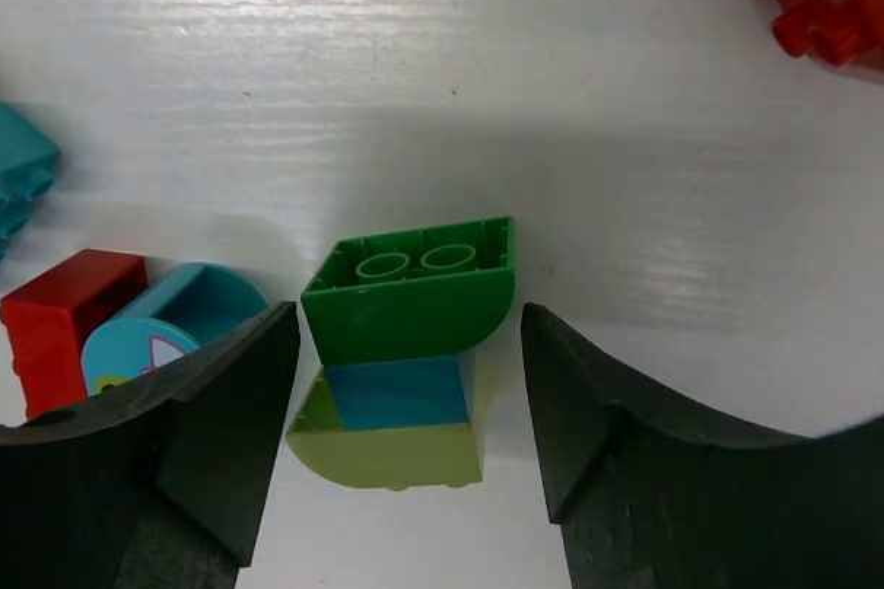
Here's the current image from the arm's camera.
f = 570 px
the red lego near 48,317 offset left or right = 3.4 inches left.
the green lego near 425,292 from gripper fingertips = 1.3 inches.
